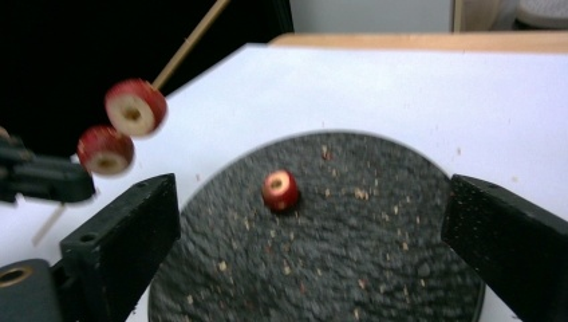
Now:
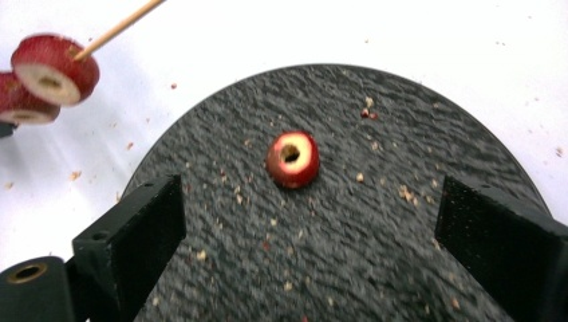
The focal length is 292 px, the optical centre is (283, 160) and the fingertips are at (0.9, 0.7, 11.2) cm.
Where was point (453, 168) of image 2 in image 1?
[386, 172]
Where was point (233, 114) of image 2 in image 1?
[239, 177]
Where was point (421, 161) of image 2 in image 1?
[366, 173]
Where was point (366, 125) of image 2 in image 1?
[326, 164]
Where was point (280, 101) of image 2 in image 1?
[269, 163]
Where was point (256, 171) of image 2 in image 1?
[258, 206]
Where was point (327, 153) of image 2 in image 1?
[304, 186]
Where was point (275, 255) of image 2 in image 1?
[276, 255]
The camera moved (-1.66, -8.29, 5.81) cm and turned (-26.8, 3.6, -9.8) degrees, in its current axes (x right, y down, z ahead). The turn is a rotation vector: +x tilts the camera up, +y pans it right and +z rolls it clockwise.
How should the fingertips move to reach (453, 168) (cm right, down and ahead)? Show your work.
Same point in image 1: (386, 172)
Lens distortion: small
Corrected for the turn = (386, 172) rotated by (26.8, -3.6, 9.8) degrees = (382, 47)
Disparity in y = 47 − 168 = -121 px
Pixels from centre = 47 − 160 = -113 px
Depth = (focal length × move down − pixels from centre × move ahead) / disparity = (292 × (-8.29) − (-113) × 5.81) / (-121) = (-2420.68 − (-656.53)) / (-121) = -1764.15 / (-121) = 14.6 cm
Right of the camera = (x − centre x) × depth / focal length = (453 − 283) × 14.6 / 292 = 8.5 cm
Down from the camera = (y − centre y) × depth / focal length = (168 − 160) × 14.6 / 292 = 0.4 cm
Offset = (right, down, depth) − fingertips = (8.5, 0.4, 14.6) − (0.9, 0.7, 11.2) = (7.6, -0.3, 3.4) cm
Would the fingertips close on that exact spot? no
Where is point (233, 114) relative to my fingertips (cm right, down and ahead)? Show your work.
Same point in image 1: (239, 177)
Lens distortion: small
Corrected for the turn = (239, 177) rotated by (26.8, -3.6, 9.8) degrees = (225, 22)
Disparity in y = 22 − 114 = -92 px
Pixels from centre = 22 − 160 = -138 px
Depth = (focal length × move down − pixels from centre × move ahead) / disparity = (292 × (-8.29) − (-138) × 5.81) / (-92) = (-2420.68 − (-801.78)) / (-92) = -1618.9 / (-92) = 17.6 cm
Right of the camera = (x − centre x) × depth / focal length = (233 − 283) × 17.6 / 292 = -3.0 cm
Down from the camera = (y − centre y) × depth / focal length = (114 − 160) × 17.6 / 292 = -2.8 cm
Offset = (right, down, depth) − fingertips = (-3.0, -2.8, 17.6) − (0.9, 0.7, 11.2) = (-3.9, -3.5, 6.4) cm
Would the fingertips close on that exact spot? no
